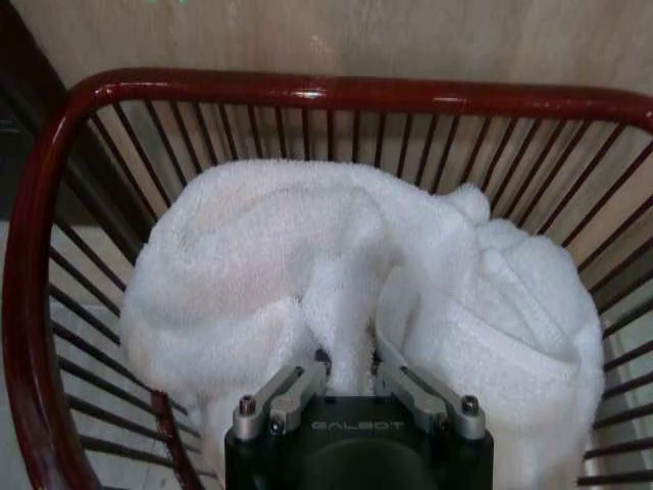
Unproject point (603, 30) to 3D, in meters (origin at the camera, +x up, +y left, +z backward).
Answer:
(0.099, -0.167, -0.203)

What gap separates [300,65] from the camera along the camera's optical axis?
228mm

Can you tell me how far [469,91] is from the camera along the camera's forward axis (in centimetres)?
21.4

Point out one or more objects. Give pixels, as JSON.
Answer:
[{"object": "hamper", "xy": [31, 254]}, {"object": "towel", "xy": [337, 276]}]

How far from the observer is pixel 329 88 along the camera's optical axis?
21.4 centimetres

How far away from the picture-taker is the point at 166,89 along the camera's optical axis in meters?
0.219

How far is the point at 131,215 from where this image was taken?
0.311 meters

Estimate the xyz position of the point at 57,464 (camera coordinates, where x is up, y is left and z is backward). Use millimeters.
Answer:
(-70, 117, -143)

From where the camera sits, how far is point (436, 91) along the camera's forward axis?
21.4 cm

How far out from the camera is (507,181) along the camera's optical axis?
0.250m

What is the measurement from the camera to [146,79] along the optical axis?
8.58 inches
